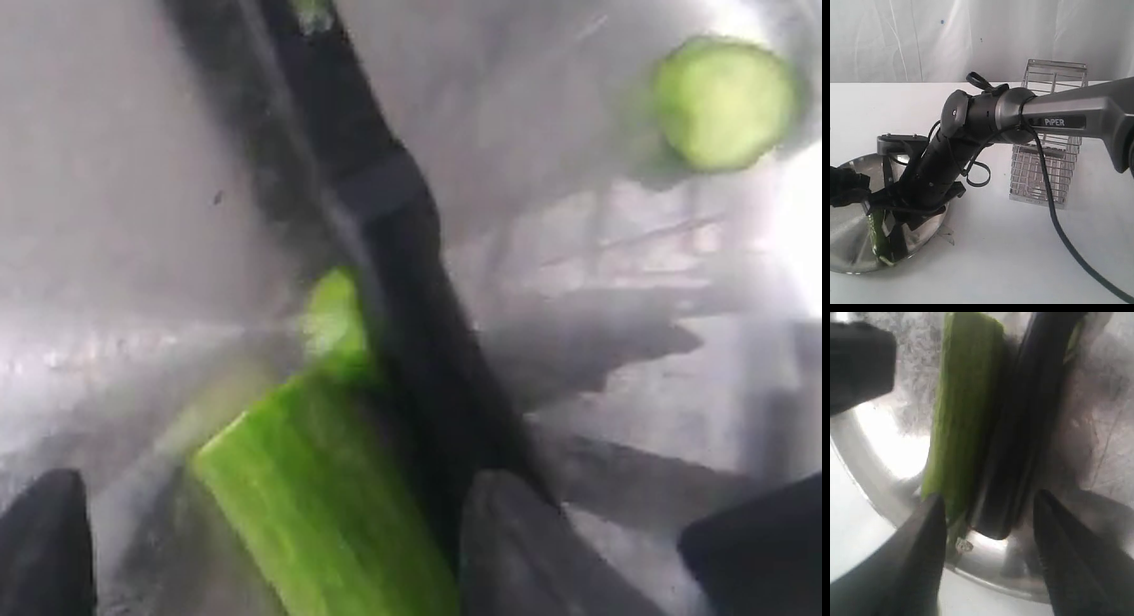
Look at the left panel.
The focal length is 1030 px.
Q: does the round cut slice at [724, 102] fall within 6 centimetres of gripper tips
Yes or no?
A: No.
